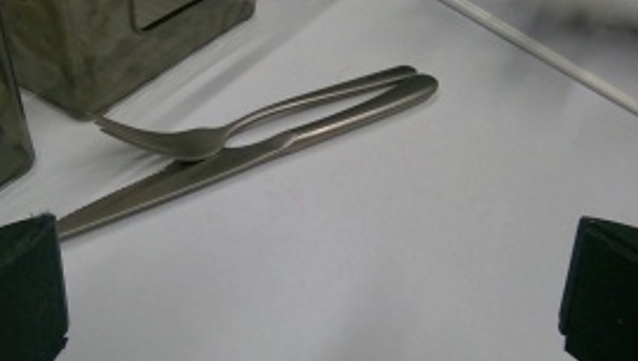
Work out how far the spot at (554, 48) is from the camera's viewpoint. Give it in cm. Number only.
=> 36.8
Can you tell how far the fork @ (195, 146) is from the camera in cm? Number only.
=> 22.6
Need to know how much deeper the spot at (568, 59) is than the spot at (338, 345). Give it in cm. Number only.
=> 18.4
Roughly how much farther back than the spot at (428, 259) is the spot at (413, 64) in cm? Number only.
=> 11.1
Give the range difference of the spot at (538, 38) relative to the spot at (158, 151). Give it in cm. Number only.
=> 16.3
